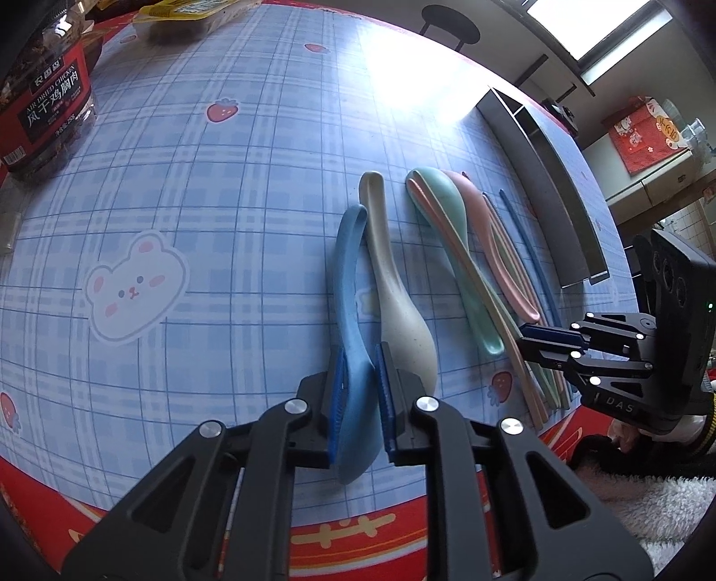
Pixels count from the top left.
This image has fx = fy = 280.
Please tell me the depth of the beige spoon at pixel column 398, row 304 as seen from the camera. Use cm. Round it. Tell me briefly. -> Estimated at 14 cm.
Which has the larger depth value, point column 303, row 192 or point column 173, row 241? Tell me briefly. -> Point column 303, row 192 is deeper.
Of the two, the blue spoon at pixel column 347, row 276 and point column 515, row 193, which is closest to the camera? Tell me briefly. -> Closer: the blue spoon at pixel column 347, row 276
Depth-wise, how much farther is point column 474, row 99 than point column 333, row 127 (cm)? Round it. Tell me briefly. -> Just about 12 cm.
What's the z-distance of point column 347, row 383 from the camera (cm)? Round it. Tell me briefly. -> I'd say 12 cm.
